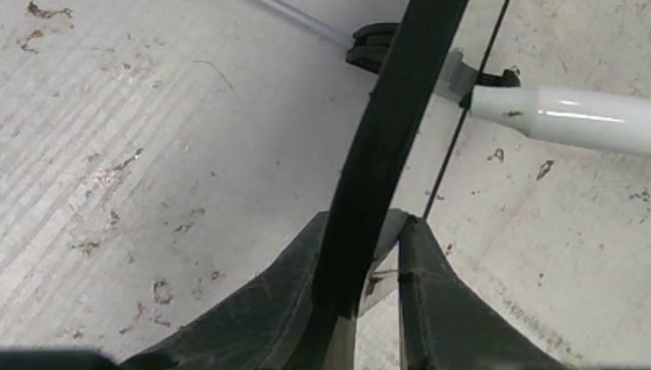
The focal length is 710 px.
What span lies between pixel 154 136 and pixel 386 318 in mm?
117

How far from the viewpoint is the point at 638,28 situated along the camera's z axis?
0.315 meters

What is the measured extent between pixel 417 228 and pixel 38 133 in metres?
0.178

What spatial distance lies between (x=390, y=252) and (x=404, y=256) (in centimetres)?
1.6

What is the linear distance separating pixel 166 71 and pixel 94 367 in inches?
9.54

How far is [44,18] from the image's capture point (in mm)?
261

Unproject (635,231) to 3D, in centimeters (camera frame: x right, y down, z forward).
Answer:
(14.4, 2.2, 31.7)

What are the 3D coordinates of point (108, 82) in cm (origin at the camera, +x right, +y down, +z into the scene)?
(-7.8, -3.8, 26.6)

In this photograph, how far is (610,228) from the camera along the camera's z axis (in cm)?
31.5

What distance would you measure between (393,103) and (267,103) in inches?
6.58

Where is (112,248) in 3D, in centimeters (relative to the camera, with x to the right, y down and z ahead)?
(-7.7, 2.3, 26.8)

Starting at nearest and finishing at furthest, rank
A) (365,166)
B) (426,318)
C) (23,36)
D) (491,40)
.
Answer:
(426,318) → (365,166) → (23,36) → (491,40)

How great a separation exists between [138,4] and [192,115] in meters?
0.045

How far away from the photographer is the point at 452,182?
0.974 ft

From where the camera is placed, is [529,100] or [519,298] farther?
[519,298]

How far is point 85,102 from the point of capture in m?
0.264

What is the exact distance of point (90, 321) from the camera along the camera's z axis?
26.7cm

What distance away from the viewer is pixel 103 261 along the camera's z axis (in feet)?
0.877

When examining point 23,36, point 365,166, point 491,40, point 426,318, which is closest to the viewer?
point 426,318

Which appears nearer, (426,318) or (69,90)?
(426,318)

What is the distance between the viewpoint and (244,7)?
0.276 m

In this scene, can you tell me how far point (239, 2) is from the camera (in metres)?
0.275

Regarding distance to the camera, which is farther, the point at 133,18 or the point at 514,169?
the point at 514,169
